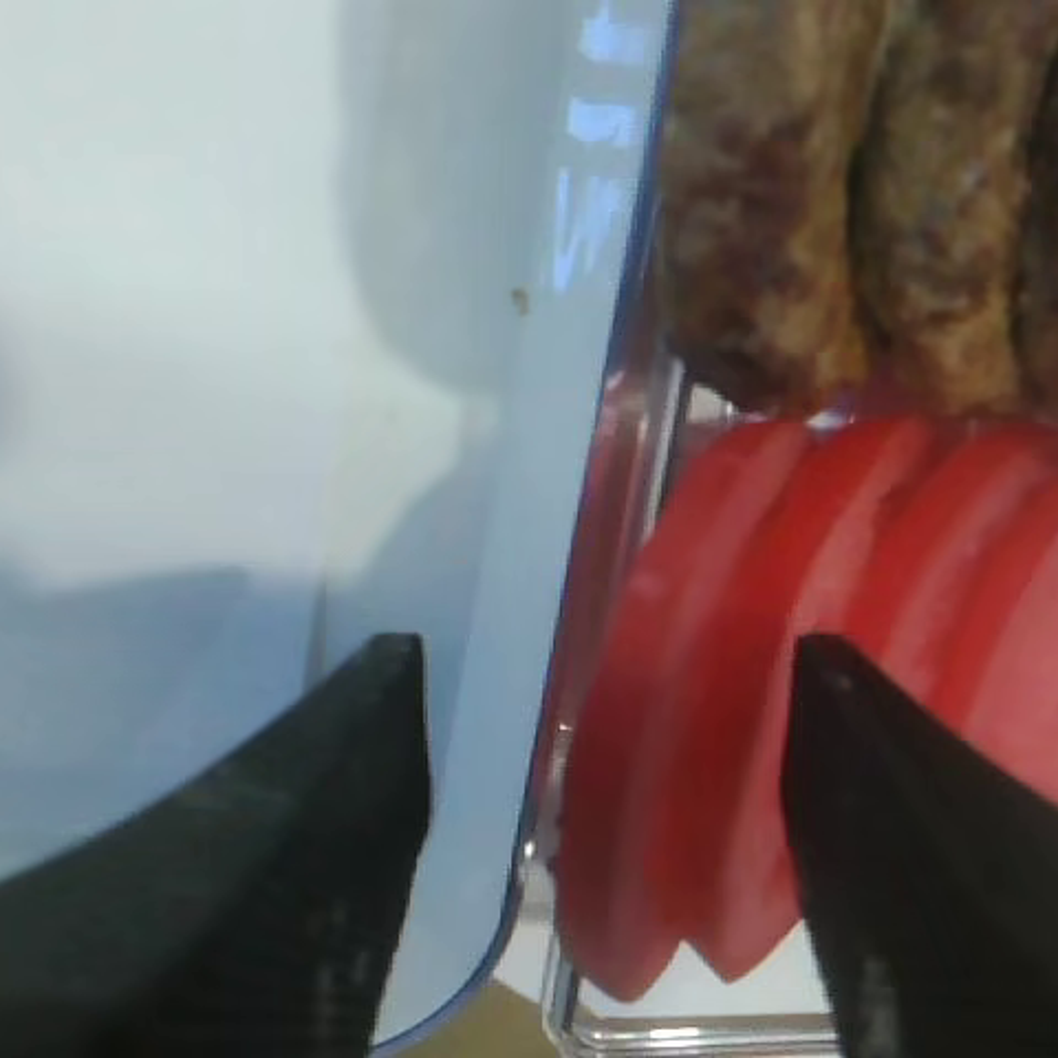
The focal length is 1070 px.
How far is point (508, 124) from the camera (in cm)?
15.4
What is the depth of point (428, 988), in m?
0.172
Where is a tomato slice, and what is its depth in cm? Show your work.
Location: (801, 567)
Edges: (698, 948), (846, 429)
Size in pixels = sqrt((846 - 698)^2 + (948 - 429)^2) = 540 px
Physical size ≈ 7.4 cm
Depth = focal length * physical size / size in pixels = 1070 * 7.4 / 540 = 14.7 cm
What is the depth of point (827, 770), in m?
0.104
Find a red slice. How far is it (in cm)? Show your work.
Location: (620, 935)
Edges: (591, 977), (731, 431)
Size in pixels = sqrt((731 - 591)^2 + (977 - 431)^2) = 564 px
Physical size ≈ 7.5 cm
Depth = focal length * physical size / size in pixels = 1070 * 7.5 / 564 = 14.2 cm
